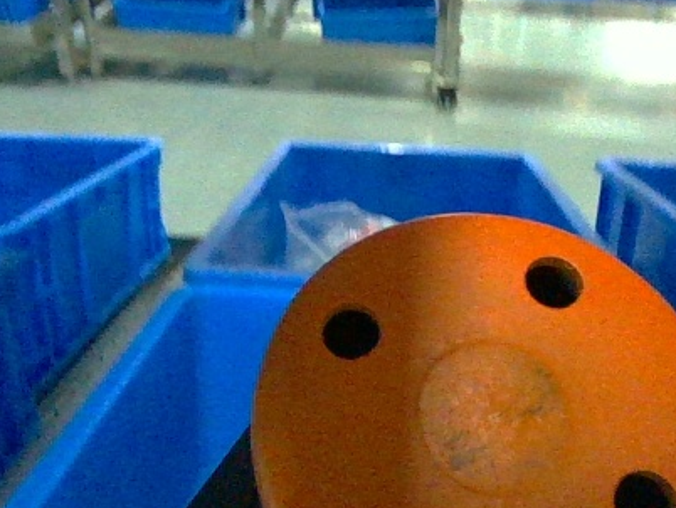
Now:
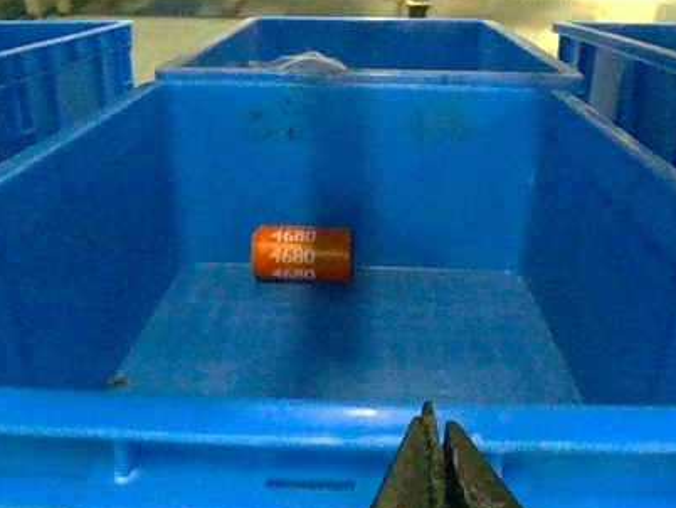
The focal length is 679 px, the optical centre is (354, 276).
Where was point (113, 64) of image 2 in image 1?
[141, 190]
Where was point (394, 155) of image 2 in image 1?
hidden
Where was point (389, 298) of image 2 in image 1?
out of view
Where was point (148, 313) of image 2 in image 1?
out of view
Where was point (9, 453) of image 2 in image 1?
out of view
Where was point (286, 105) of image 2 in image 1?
hidden
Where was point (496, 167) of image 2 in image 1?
hidden
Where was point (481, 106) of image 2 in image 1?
hidden
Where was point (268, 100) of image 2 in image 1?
hidden
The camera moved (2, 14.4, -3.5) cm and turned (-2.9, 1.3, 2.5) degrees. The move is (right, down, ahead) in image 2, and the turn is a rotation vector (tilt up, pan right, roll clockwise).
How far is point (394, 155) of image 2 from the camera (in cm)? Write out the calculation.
In image 1: hidden, so can't triangulate
Depth by eye: about 55.1 cm
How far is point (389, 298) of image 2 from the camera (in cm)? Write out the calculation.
In image 1: out of view, so can't triangulate
Depth by eye: about 54.5 cm
